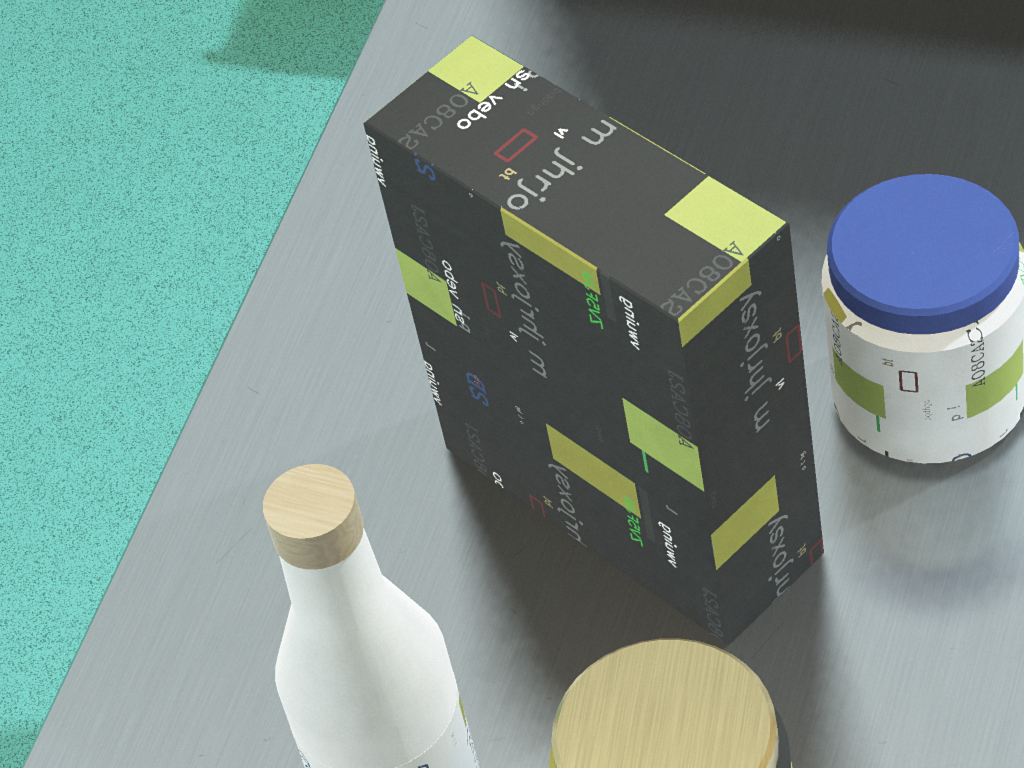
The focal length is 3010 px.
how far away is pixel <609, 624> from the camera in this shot In camera coordinates, pixel <609, 624> has a depth of 120.2 centimetres.
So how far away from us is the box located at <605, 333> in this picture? From the lens, the box located at <605, 333> is about 108.5 centimetres away.
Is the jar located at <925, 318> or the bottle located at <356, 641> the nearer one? Depth-wise, of the jar located at <925, 318> and the bottle located at <356, 641>, the nearer is the bottle.
